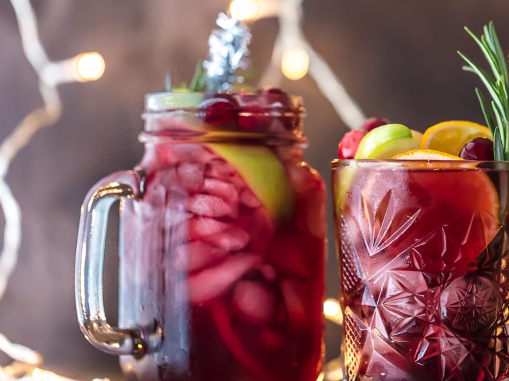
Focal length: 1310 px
Ignore everything else; how wide is the silver tinsel pick at x=226, y=53? Round it.

about 2 centimetres

Say the depth of the red sangria drink at x=222, y=253. Round it.

about 53 centimetres

